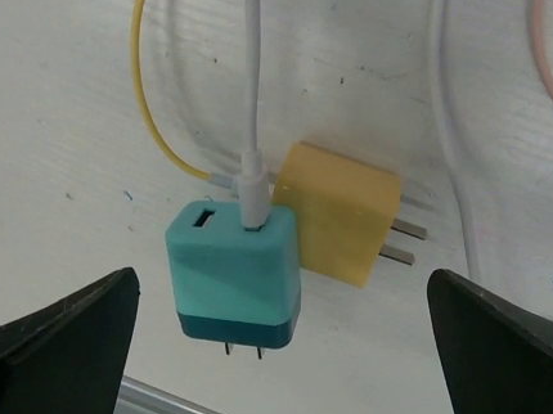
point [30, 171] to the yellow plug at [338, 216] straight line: 14.9 cm
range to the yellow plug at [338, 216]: 17.2 cm
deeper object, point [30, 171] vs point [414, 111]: Point [30, 171]
